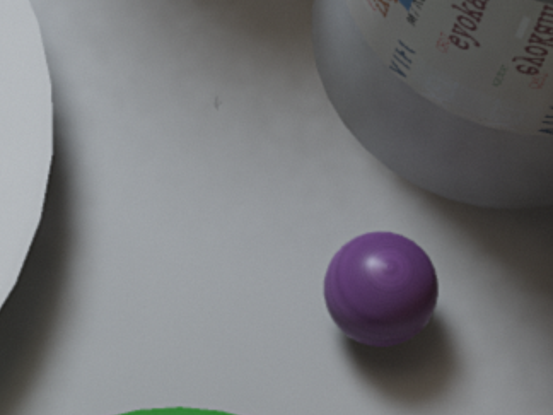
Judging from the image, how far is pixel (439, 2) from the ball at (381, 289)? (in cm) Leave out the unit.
6.8

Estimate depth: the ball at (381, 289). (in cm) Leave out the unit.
55.5

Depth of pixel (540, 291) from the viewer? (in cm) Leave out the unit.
58.6

